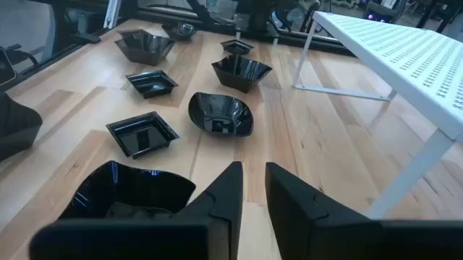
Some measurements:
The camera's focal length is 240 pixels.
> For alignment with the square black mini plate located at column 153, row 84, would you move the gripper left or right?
left
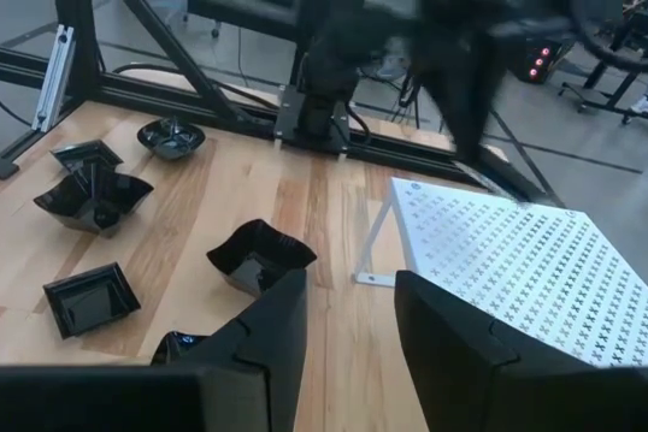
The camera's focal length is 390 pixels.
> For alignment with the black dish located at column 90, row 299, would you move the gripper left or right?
left
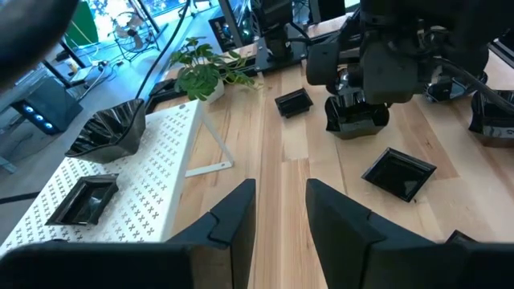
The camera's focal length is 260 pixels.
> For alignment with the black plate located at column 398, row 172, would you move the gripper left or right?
right
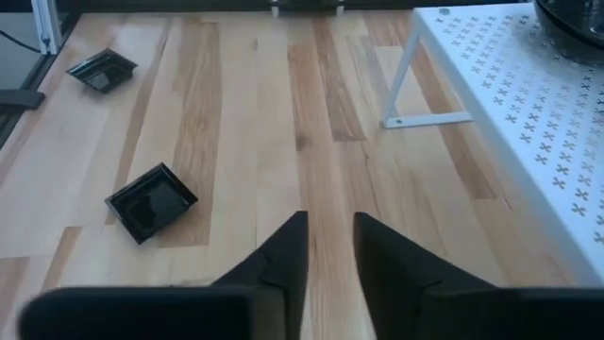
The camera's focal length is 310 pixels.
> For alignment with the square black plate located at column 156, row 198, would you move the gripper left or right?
left
